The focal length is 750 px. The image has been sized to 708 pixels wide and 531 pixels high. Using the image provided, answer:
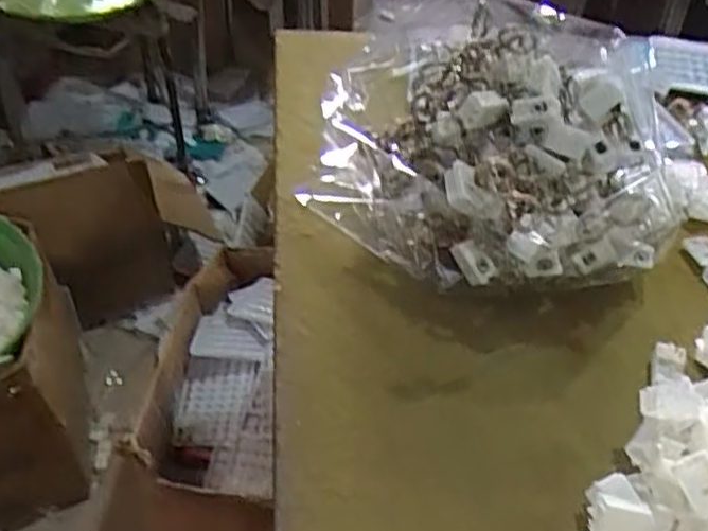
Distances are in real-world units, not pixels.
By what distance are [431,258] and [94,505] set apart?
34.63 inches

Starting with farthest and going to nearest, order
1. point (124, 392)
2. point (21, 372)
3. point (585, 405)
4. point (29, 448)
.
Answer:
1. point (124, 392)
2. point (29, 448)
3. point (21, 372)
4. point (585, 405)

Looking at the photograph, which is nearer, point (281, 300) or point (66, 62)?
point (281, 300)

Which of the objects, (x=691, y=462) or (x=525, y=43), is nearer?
(x=691, y=462)

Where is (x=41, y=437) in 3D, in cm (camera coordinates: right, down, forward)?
(-41.9, 23.2, 102.5)

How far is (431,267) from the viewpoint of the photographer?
48.1 cm

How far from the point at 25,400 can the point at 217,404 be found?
0.241 m

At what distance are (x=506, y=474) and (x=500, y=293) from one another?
0.130 meters

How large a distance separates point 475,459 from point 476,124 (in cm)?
19.2

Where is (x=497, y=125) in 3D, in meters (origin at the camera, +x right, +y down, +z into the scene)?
(0.087, -0.084, 0.451)

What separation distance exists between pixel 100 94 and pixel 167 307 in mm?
737

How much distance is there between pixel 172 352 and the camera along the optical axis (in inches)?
39.86

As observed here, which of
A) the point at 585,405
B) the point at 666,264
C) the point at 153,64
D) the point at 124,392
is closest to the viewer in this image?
the point at 585,405

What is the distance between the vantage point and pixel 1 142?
1902mm

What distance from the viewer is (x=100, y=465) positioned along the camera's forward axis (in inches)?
46.50

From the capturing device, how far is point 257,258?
3.626 feet

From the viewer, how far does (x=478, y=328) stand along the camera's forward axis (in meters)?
0.447

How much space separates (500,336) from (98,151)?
121.7 cm

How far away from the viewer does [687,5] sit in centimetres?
185.9

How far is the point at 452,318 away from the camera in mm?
450

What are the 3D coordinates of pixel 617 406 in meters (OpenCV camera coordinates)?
(0.146, 0.078, 0.405)

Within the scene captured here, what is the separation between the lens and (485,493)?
36.1cm

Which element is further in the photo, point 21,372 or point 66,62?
point 66,62
